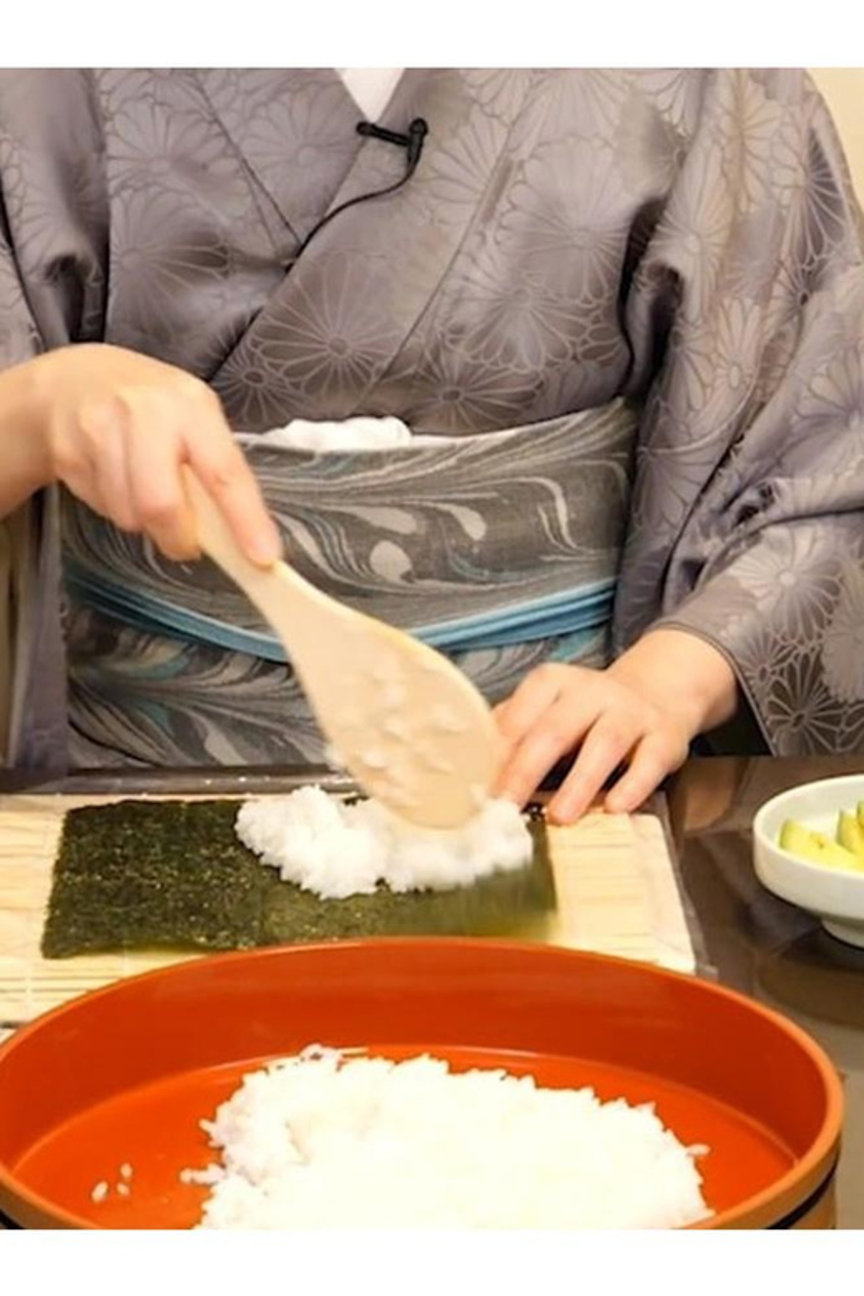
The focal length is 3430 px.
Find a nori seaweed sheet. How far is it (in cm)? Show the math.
Location: (236, 891)
Edges: (57, 876), (550, 906)
Span in the image = sqrt((550 - 57)^2 + (906 - 876)^2) = 494 px
True span: about 20.9 cm
Distance = focal length * true span / span in the image = 3430 * 20.9 / 494 = 145.1 cm
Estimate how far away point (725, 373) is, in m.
1.747
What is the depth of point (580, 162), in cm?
173.0
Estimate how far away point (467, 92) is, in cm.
172.2
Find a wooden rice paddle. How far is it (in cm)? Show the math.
Location: (371, 688)
Edges: (185, 469), (481, 801)
Span in the image = sqrt((481 - 185)^2 + (801 - 469)^2) = 445 px
True span: about 18.3 cm
Distance = focal length * true span / span in the image = 3430 * 18.3 / 445 = 141.1 cm
